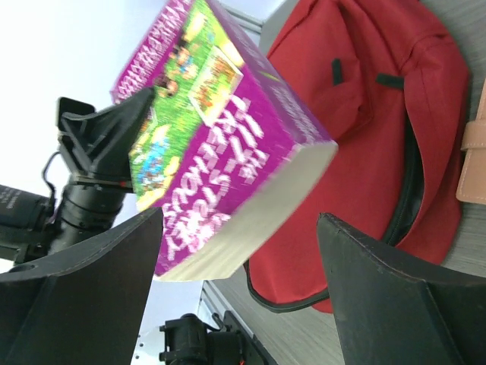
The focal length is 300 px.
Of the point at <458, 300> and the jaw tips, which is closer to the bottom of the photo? the point at <458, 300>
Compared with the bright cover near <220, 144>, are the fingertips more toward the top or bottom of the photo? bottom
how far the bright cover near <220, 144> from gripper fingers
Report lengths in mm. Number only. 46
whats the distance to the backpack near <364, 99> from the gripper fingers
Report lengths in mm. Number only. 212
